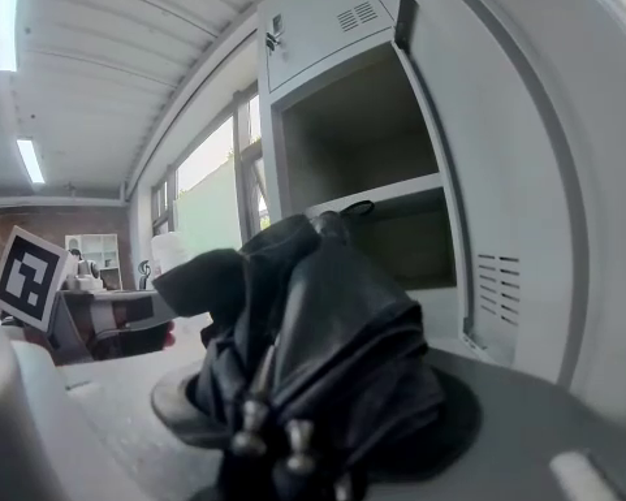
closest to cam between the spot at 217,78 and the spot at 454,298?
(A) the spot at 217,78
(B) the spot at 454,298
B
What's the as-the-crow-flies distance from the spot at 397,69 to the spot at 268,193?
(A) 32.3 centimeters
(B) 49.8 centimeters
A
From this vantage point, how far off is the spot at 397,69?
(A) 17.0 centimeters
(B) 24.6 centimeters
B
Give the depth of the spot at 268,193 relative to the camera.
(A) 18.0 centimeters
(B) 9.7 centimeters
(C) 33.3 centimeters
C
